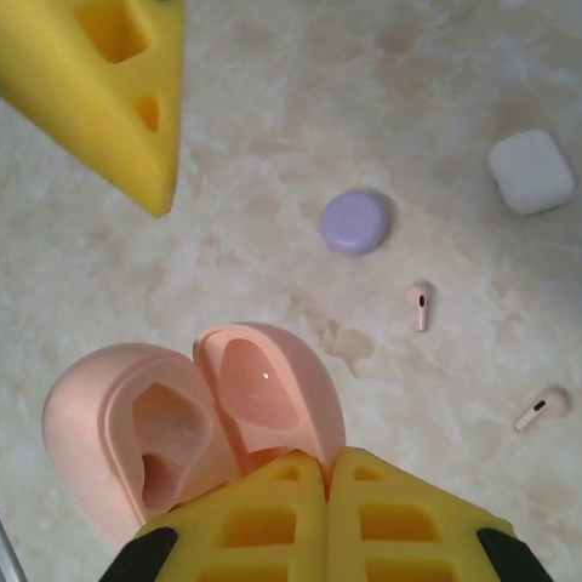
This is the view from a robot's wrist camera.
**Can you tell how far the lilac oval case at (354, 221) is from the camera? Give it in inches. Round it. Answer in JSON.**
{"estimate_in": 13}

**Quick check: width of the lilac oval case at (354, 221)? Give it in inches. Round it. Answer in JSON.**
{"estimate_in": 2}

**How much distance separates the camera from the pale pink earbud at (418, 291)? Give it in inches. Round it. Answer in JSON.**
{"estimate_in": 13}

